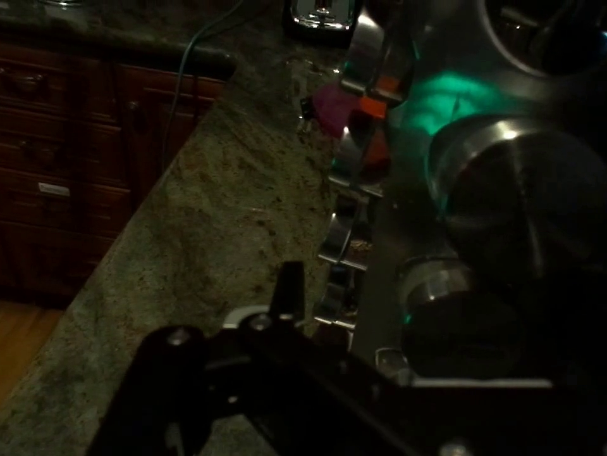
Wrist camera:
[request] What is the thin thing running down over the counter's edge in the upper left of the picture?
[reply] It is a thin cord or cable.
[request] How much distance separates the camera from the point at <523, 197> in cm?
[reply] 11.7 centimeters
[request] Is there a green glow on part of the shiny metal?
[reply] Yes, there is.
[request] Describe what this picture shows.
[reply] A dimly lit kitchen with a speckled stone counter, reddish-brown wooden drawers, shiny metal items on the right and dark gripper parts at the bottom.
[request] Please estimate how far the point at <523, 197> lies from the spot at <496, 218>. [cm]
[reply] 0.9 centimeters
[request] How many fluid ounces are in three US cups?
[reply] Three US cups hold 24 US fluid ounces.
